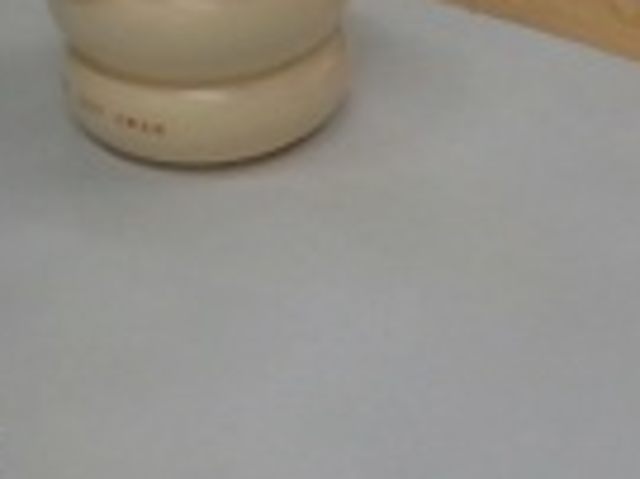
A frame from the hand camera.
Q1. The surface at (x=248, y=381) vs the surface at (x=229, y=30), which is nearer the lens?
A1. the surface at (x=248, y=381)

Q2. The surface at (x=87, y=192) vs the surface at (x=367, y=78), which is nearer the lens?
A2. the surface at (x=87, y=192)

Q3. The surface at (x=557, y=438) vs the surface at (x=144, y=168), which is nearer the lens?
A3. the surface at (x=557, y=438)

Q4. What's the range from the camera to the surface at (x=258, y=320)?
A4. 11.5 in

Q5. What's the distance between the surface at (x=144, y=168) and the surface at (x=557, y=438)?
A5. 6.6 in

